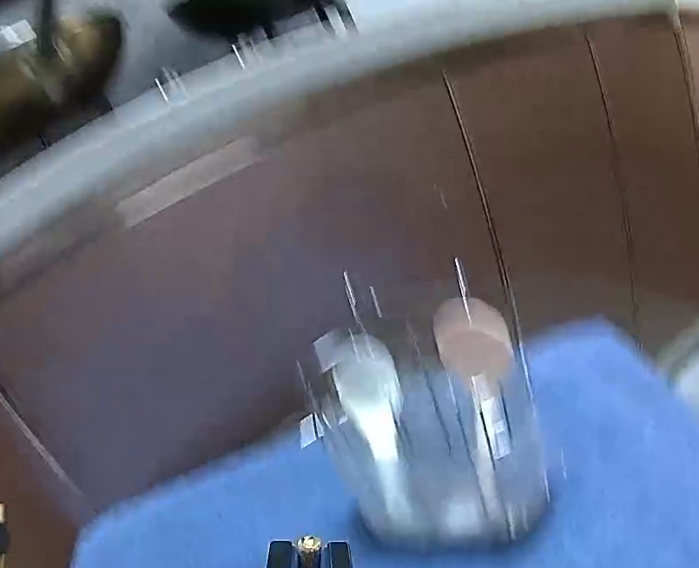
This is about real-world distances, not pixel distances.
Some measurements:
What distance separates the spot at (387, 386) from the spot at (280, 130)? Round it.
The straight-line distance between the spot at (387, 386) and the spot at (280, 130) is 28 cm.
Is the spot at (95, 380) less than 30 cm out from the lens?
Nope
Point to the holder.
(435, 454)
